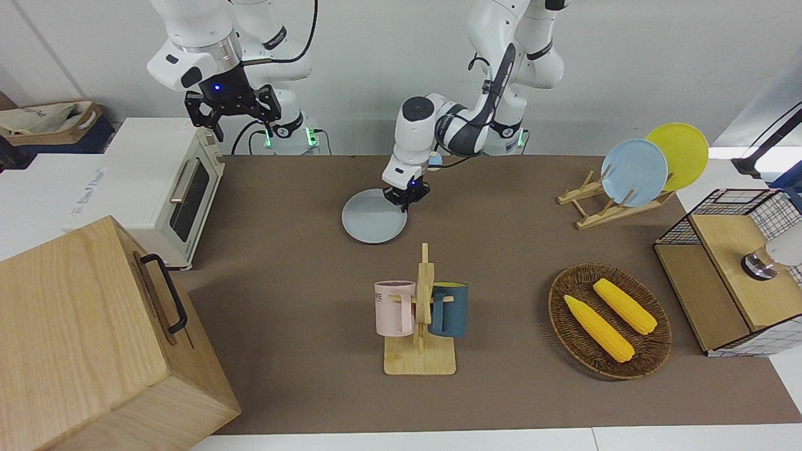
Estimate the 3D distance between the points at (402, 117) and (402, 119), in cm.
0.4
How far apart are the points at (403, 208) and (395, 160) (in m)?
0.20
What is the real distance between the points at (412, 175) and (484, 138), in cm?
18.4
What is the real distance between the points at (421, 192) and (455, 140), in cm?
22.6
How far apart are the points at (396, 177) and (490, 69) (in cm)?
31.1
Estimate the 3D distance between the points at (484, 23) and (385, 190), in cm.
45.1
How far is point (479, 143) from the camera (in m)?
0.86
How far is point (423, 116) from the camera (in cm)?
80.3
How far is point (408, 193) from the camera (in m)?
1.03
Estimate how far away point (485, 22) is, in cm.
80.8
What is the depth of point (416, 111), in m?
0.81
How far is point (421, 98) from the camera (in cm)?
82.6
